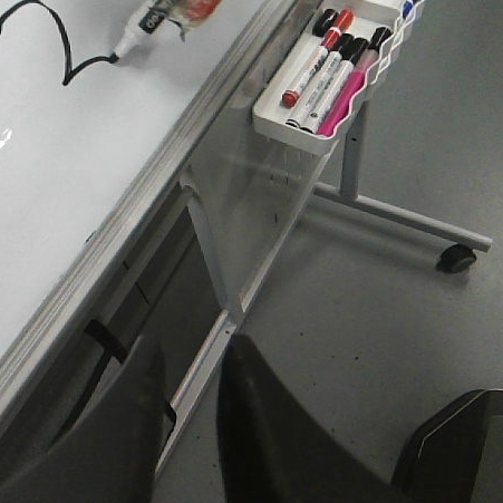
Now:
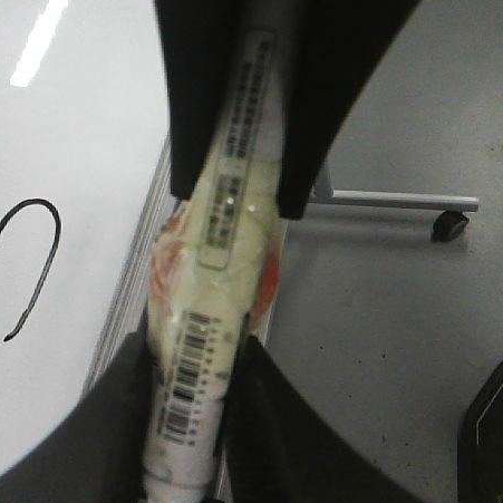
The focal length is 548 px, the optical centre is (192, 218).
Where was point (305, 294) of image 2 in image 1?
[300, 282]
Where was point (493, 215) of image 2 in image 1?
[501, 261]
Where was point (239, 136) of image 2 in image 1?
moved
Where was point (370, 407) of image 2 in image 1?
[330, 399]
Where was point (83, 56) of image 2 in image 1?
out of view
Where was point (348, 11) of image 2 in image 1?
moved
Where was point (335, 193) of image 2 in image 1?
[358, 197]
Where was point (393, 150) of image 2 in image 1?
[426, 175]
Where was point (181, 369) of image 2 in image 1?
moved
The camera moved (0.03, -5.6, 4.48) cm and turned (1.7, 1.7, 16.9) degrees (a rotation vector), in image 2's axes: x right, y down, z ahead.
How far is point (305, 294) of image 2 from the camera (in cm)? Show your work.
Same point in image 1: (300, 282)
Lens distortion: small
With the camera's turn undone = (300, 282) rotated by (-1.7, -1.7, -16.9) degrees = (300, 266)
Shift in y = 266 - 294 = -28 px
Pixels from centre = 266 - 218 = 48 px
Depth = (focal length * move down - pixels from centre * move ahead) / shift = (548 * (-5.6) - 48 * 4.48) / (-28) = (-3068.8 - 215.04) / (-28) = -3283.84 / (-28) = 117.3 cm
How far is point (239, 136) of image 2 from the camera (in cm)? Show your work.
Same point in image 1: it moved, so can't triangulate
Estimated depth: about 10.3 cm
